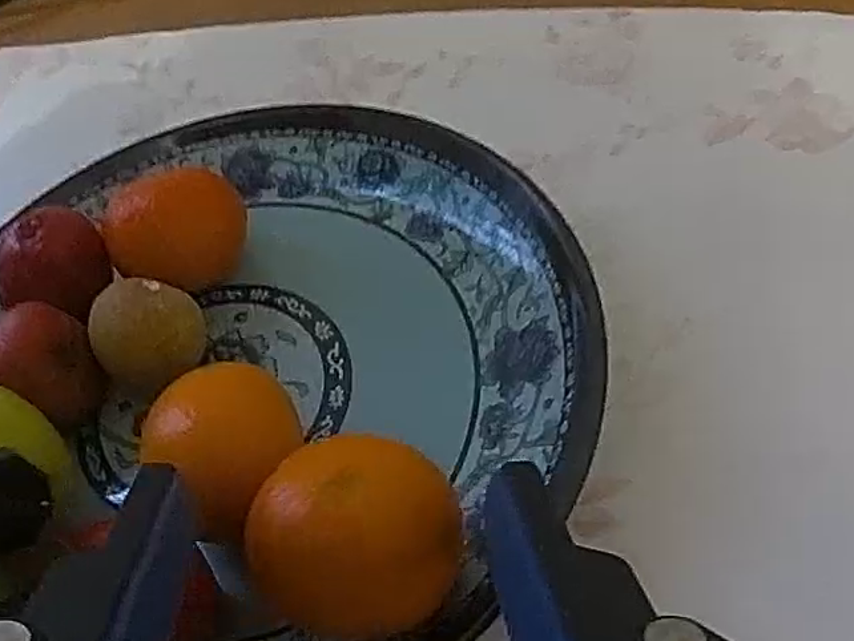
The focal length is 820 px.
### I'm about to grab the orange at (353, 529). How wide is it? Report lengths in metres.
0.035 m

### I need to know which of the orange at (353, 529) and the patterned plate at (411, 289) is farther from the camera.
The patterned plate

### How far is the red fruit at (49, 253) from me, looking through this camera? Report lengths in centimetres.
19.2 cm

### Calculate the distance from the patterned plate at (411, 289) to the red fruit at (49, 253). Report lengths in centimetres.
8.8 cm

